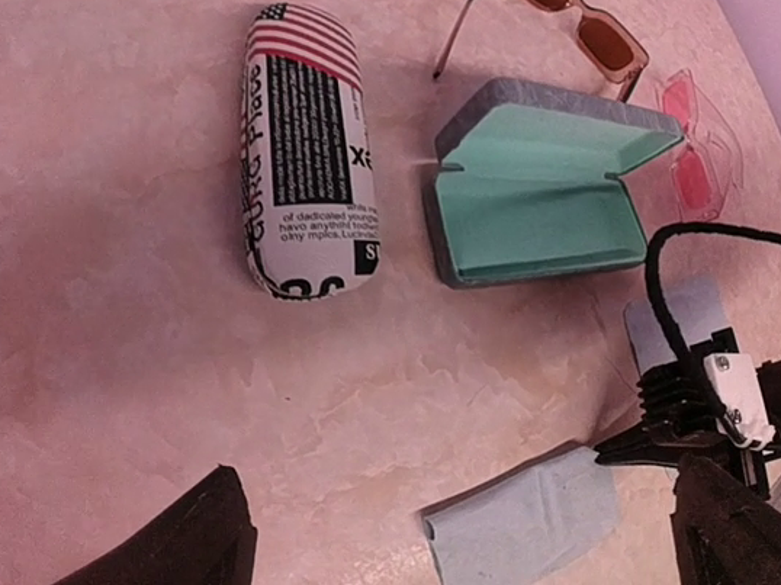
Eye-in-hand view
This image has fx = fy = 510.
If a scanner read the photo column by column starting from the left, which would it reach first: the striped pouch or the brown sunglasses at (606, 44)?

The striped pouch

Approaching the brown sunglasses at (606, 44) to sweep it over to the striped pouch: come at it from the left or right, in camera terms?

Right

